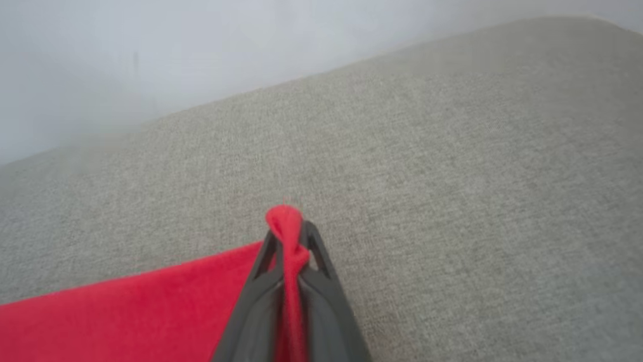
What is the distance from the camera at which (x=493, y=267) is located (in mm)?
127

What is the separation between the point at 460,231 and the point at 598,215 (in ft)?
0.20

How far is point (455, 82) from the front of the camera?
0.22 metres

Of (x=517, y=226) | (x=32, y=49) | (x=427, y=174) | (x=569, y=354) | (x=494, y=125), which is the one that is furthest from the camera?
(x=32, y=49)

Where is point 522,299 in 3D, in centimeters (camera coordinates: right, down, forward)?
(7.5, 4.4, 11.7)

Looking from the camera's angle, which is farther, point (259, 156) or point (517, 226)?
point (259, 156)

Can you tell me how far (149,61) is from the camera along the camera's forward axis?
0.34 metres

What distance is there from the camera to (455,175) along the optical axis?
160 mm

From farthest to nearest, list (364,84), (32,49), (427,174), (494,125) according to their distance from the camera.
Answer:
(32,49)
(364,84)
(494,125)
(427,174)

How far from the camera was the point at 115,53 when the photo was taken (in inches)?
12.87

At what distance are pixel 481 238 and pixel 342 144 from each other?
0.09m

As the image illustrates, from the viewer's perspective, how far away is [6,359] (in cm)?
11.4

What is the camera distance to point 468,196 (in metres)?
0.15

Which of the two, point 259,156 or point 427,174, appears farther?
point 259,156

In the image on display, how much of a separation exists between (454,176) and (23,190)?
26.6cm

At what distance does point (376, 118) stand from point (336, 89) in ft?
0.15

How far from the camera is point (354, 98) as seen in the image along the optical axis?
0.706 ft

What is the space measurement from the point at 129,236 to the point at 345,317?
137 millimetres

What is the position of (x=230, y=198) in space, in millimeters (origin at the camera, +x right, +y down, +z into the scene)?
(-49, 9, 164)

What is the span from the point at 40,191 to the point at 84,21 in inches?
8.22

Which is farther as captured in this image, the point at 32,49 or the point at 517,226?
the point at 32,49

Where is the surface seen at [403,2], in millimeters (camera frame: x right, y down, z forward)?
(89, -195, 352)

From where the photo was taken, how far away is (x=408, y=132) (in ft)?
0.61
